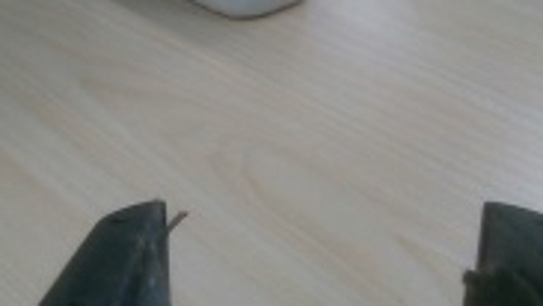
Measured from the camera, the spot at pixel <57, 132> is 25.6 cm away.
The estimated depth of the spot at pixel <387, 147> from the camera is 26.7 cm.
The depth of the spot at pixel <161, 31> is 33.1 cm.
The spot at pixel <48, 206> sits 22.2 cm from the camera.
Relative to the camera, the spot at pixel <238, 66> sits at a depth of 30.9 cm.
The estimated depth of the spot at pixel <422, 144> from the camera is 27.0 cm.
